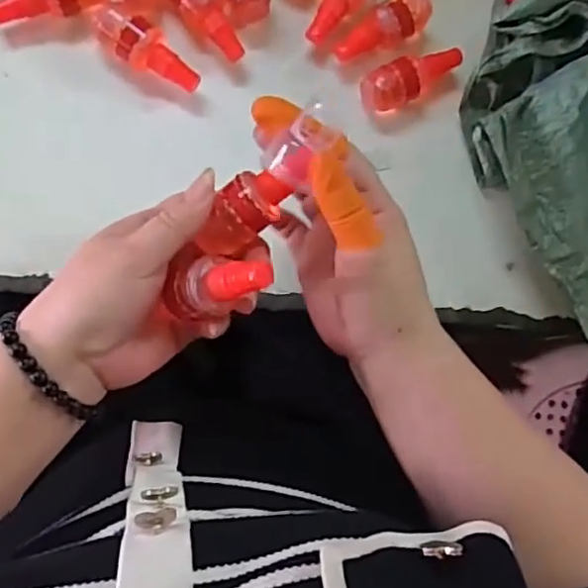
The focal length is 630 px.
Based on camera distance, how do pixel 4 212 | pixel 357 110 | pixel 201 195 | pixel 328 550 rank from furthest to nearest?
pixel 357 110, pixel 4 212, pixel 201 195, pixel 328 550

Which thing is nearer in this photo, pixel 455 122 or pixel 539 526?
pixel 539 526

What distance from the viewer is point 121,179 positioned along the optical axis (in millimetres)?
436

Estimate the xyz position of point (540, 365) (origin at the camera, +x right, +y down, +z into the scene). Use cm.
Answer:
(29.3, 8.5, 74.8)

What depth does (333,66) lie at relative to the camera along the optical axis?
17.86 inches

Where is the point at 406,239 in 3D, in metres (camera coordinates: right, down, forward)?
(0.061, -0.030, 0.341)

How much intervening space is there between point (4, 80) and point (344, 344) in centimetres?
28.7

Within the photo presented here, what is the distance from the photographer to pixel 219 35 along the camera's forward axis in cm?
42.6

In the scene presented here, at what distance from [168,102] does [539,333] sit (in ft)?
1.708

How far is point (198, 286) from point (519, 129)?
27.1cm

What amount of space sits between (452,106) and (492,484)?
0.888ft

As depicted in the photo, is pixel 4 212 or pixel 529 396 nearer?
pixel 4 212

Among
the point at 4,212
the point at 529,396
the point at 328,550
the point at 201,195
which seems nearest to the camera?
the point at 328,550

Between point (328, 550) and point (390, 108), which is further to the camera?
point (390, 108)

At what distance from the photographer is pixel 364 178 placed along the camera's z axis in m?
0.342

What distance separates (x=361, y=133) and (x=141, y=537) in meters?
0.319

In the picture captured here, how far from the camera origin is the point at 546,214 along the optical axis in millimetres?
448

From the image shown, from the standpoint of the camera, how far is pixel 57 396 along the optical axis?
0.996 feet

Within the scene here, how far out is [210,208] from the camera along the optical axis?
1.030 feet

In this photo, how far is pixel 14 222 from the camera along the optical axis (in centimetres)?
41.8

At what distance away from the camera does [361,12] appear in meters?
0.459

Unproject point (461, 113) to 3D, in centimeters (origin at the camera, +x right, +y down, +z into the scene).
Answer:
(12.4, -13.3, 46.4)

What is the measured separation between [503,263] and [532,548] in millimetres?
210
